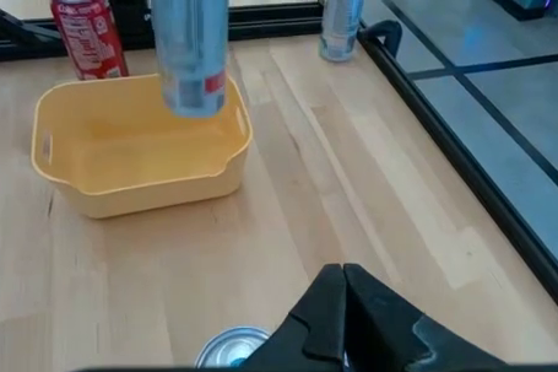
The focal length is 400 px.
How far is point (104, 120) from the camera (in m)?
0.463
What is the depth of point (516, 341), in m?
0.387
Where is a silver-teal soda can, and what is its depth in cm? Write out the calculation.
Pixel: (339, 34)
Edge pixels: (323, 26), (356, 32)
Size in pixels = √((356 − 323)² + (32 − 26)²) = 34 px
Physical size ≈ 5.1 cm
Depth = focal length × physical size ÷ size in pixels = 400 × 5.1 ÷ 34 = 60.0 cm
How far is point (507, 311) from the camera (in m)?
0.406
